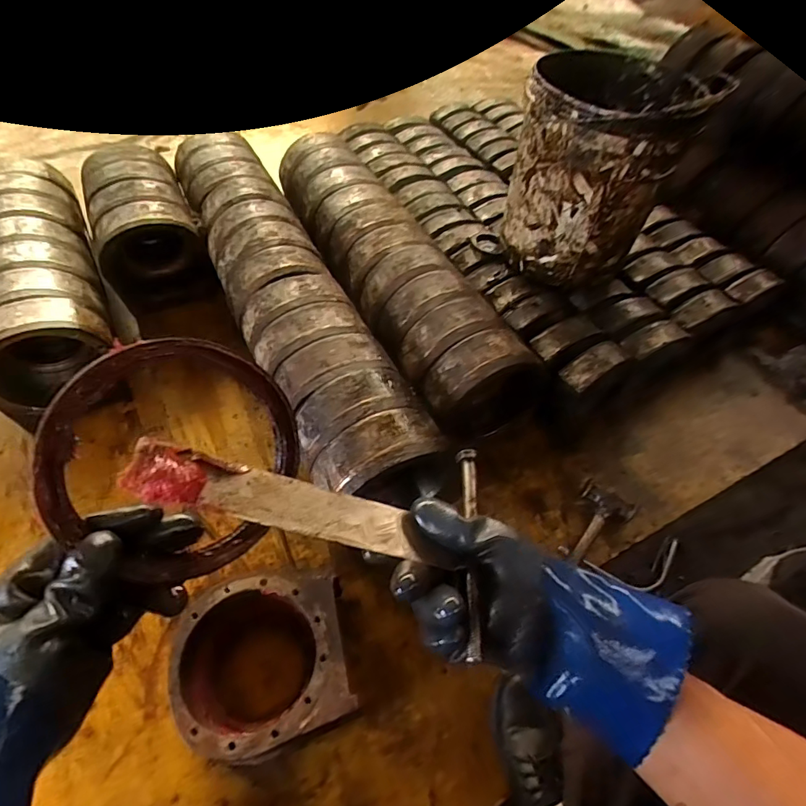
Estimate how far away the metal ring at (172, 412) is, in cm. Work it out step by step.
Opposite edges: (32, 460), (298, 460)
Physical size ≈ 17.4 cm
Apparent size = 298 - 32 = 266 px
Focal length ≈ 490 px
Depth = focal length · physical size / apparent size = 490 · 17.4 / 266 = 32.1 cm
